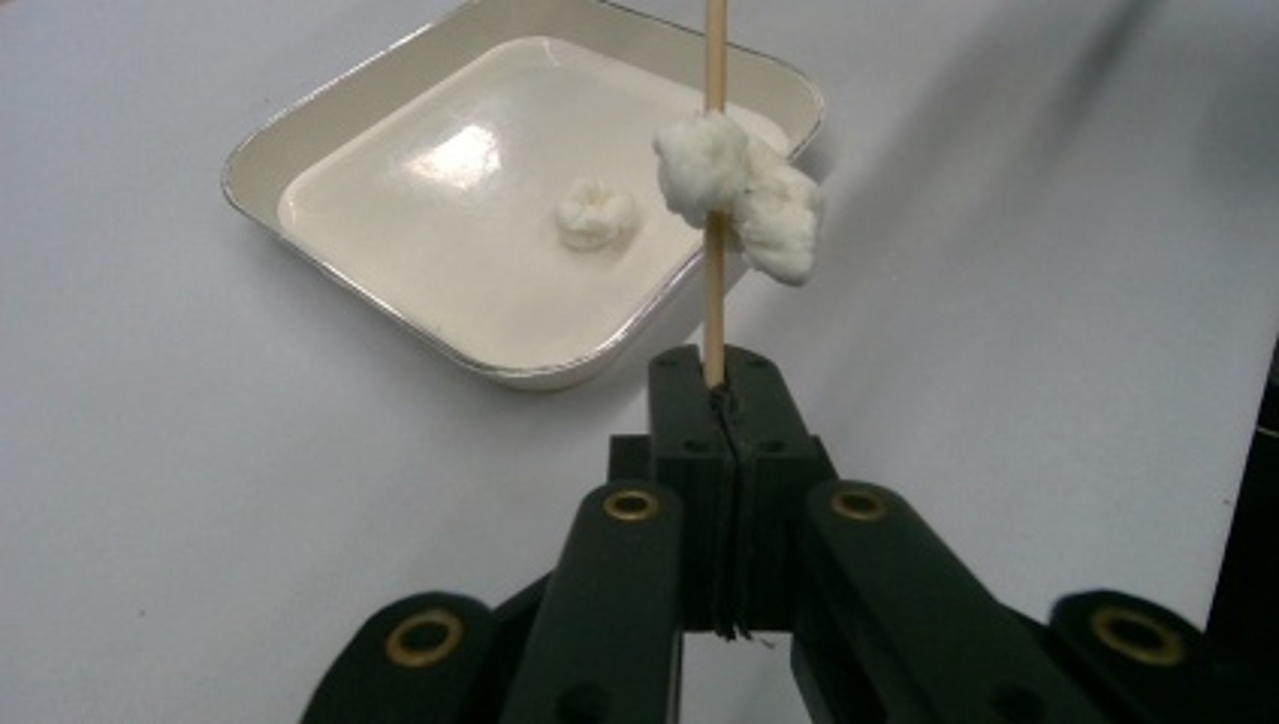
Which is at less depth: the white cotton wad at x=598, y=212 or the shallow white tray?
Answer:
The white cotton wad is nearer the lens.
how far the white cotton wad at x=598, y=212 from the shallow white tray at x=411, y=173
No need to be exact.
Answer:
Best guess: 8 cm.
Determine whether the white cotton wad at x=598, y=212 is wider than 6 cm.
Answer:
No
